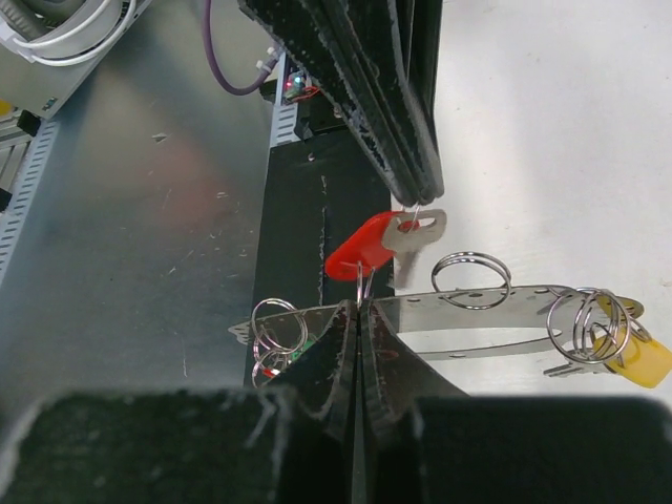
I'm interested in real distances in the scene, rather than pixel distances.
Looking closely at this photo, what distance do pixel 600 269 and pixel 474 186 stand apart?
117mm

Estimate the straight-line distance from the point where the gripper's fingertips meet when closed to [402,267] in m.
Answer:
0.22

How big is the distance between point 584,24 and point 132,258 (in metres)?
0.49

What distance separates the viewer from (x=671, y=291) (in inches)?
11.25

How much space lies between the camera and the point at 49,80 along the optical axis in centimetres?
64.8

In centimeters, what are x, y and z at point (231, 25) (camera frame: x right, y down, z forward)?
(-13.7, -29.8, 60.6)

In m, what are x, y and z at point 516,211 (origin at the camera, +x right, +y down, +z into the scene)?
(0.142, -0.032, 0.349)

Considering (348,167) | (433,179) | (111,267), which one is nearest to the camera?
(433,179)

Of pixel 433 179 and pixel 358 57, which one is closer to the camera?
pixel 358 57

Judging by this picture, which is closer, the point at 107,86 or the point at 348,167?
the point at 348,167

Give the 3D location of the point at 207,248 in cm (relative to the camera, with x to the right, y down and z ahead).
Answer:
(-12.3, -0.4, 44.6)

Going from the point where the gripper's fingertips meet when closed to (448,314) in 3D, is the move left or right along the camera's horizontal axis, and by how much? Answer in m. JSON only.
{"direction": "right", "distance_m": 0.033}

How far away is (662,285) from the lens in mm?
290

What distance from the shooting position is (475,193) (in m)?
0.37

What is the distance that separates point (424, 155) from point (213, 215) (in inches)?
14.20

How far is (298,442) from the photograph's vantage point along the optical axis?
3.8cm

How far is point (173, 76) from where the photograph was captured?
59.5 centimetres

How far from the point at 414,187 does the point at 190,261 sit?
0.35 meters

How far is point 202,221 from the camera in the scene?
46.5 centimetres

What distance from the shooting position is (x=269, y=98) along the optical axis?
513 mm

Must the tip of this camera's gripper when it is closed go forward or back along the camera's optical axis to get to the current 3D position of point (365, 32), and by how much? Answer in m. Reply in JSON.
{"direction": "back", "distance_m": 0.035}

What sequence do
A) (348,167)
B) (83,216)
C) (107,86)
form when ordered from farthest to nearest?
(107,86), (83,216), (348,167)

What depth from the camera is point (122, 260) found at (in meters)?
0.48

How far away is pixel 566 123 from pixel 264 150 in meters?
0.29

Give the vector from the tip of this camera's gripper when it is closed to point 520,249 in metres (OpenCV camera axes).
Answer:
(0.132, -0.021, 0.186)

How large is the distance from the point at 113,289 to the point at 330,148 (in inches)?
10.19

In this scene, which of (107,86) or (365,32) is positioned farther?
(107,86)
